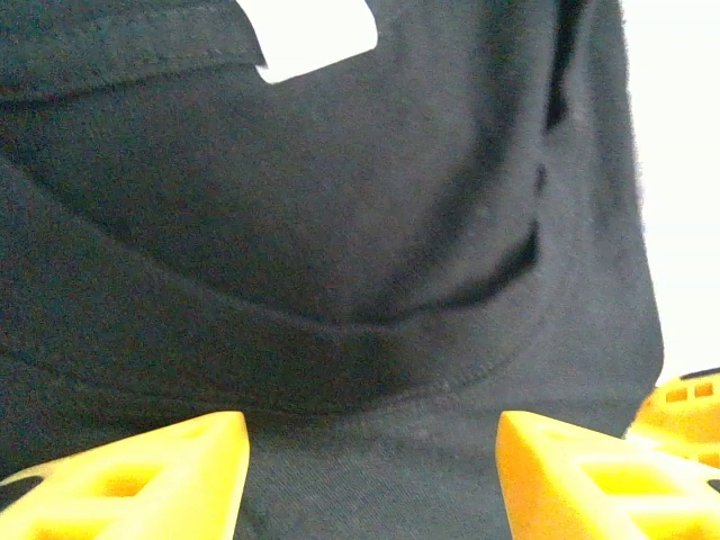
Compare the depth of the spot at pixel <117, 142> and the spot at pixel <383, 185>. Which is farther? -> the spot at pixel <383, 185>
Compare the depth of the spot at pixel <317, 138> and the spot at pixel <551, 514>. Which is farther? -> the spot at pixel <317, 138>
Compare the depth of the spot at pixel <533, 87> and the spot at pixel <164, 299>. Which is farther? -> the spot at pixel <533, 87>
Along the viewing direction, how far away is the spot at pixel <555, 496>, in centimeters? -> approximately 6.6 cm
